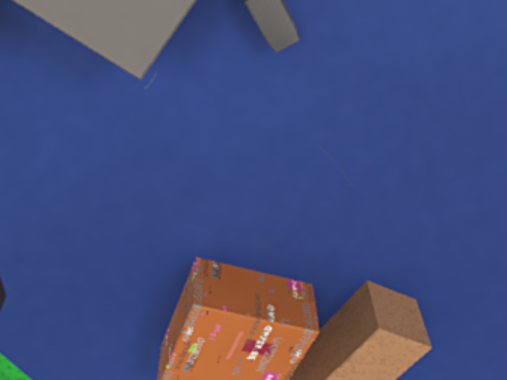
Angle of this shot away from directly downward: 37 deg
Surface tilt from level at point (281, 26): 2 deg
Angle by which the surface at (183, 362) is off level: 0 deg
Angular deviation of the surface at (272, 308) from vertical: 0 deg
